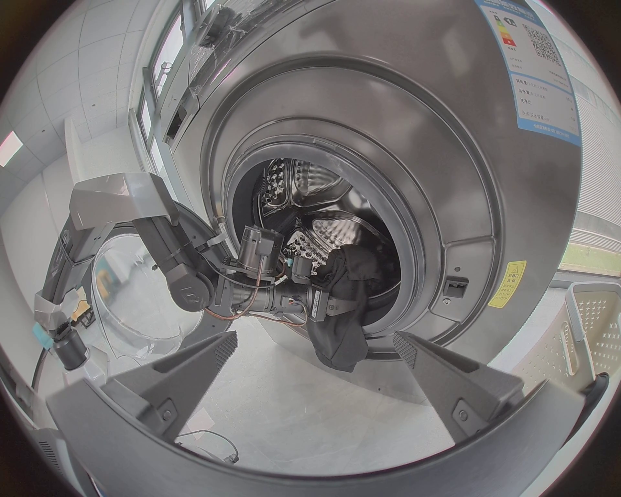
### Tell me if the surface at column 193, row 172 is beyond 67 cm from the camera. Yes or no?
No.

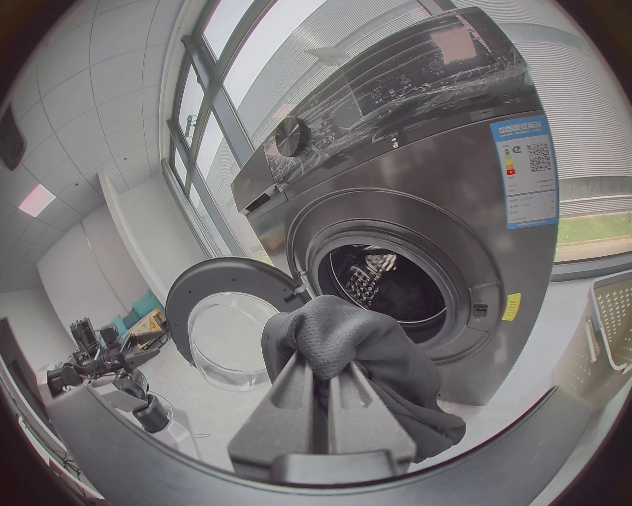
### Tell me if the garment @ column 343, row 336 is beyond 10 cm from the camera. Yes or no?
No.

